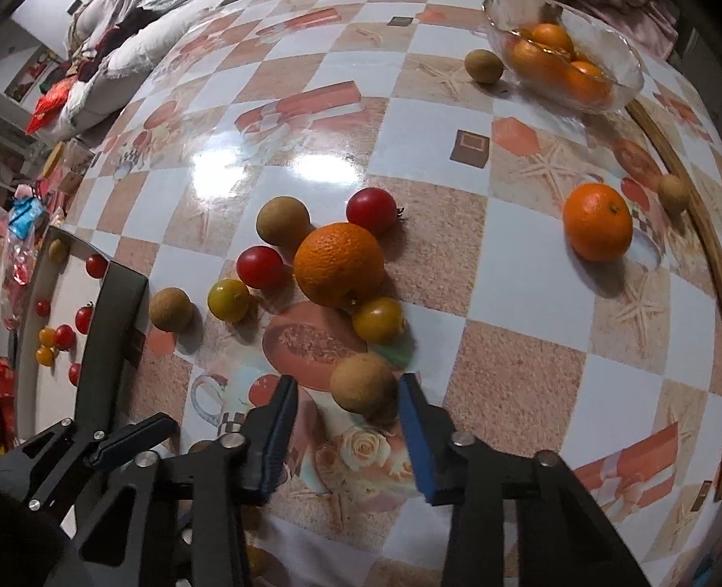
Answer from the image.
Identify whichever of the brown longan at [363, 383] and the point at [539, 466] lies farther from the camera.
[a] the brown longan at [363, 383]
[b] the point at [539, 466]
a
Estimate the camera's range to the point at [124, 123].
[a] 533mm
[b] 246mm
b
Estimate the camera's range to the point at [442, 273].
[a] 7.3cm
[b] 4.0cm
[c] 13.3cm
c
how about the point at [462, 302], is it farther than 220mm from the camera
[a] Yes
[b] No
b
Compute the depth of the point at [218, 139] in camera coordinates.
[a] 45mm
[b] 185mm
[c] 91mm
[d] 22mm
b
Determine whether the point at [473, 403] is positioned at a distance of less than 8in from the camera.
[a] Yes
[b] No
a
